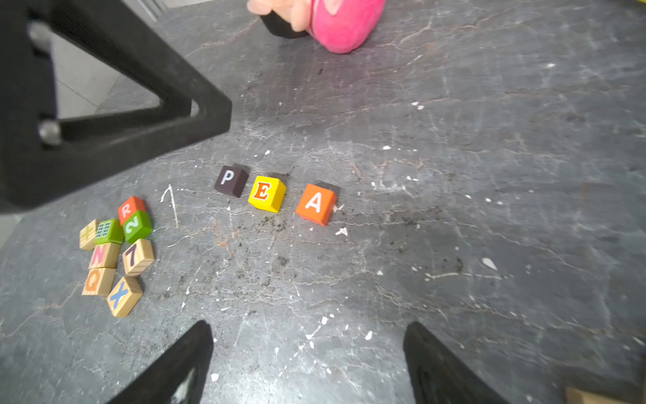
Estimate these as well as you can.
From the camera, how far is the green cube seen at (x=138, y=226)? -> Depth: 28.7 centimetres.
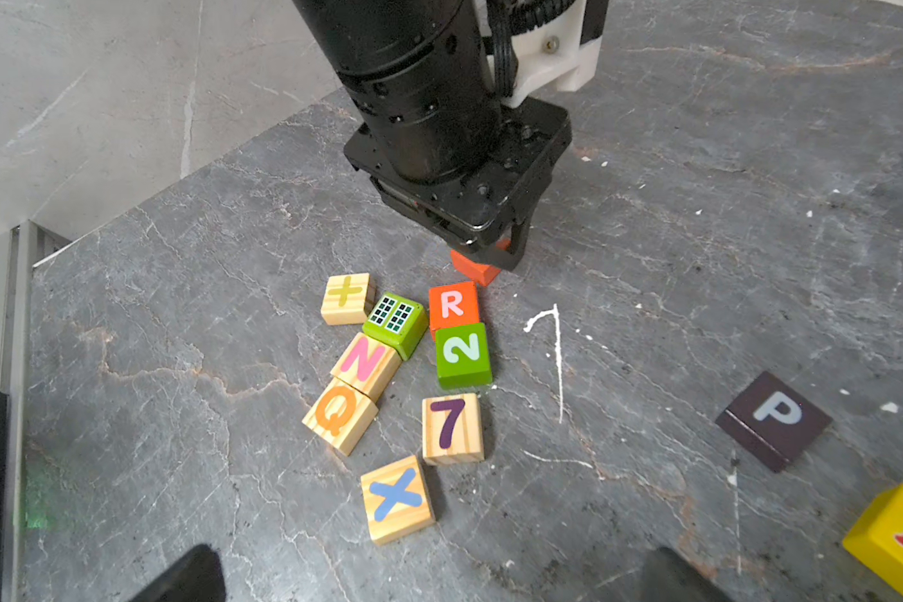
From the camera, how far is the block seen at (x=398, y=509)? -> Depth: 20.4 centimetres.
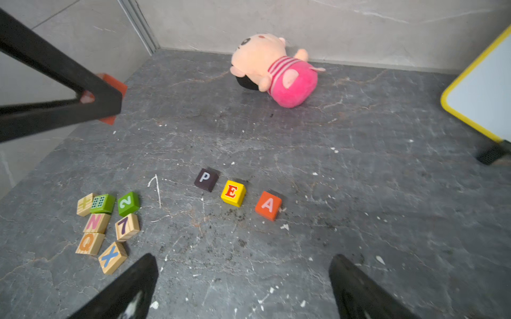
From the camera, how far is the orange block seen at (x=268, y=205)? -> Depth: 25.4 centimetres.
